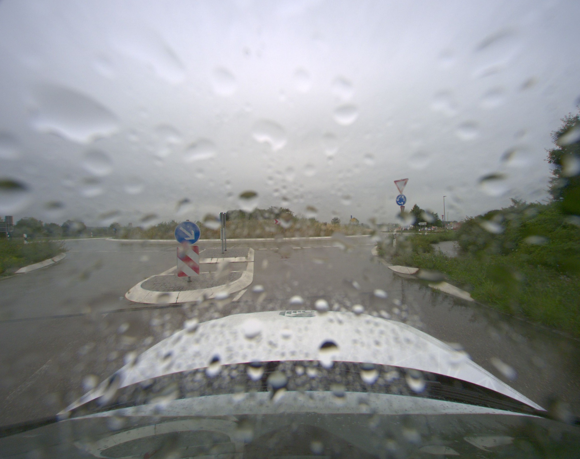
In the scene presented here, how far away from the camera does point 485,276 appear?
15.1ft

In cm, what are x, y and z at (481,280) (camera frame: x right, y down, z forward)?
(380, 104, 441)

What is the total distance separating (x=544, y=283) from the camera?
3.90 metres

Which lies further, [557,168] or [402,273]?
[557,168]

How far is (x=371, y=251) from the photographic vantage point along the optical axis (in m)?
12.0

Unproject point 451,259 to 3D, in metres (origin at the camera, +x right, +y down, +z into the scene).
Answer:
(4.52, 0.88, 6.23)

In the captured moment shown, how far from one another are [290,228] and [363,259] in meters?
16.0

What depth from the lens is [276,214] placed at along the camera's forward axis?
132ft

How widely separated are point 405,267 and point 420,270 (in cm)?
50

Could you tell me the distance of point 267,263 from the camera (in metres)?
8.94

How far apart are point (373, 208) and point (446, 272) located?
6.63m

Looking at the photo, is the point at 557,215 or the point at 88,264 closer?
the point at 557,215

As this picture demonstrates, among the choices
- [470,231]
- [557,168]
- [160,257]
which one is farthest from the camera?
[470,231]

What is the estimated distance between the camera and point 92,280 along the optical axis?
6619 millimetres

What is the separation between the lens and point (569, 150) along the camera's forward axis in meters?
7.80

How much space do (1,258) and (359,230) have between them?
98.1 feet

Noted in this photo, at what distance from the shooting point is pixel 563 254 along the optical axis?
264 inches

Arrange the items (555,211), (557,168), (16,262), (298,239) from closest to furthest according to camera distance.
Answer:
(555,211) < (557,168) < (16,262) < (298,239)

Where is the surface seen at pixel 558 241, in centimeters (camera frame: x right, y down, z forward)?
(838, 42, 688)

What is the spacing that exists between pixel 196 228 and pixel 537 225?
10.8m

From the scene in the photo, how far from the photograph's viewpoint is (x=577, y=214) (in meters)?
6.76

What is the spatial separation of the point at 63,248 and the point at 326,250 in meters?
15.2

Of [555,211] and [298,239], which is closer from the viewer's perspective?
[555,211]
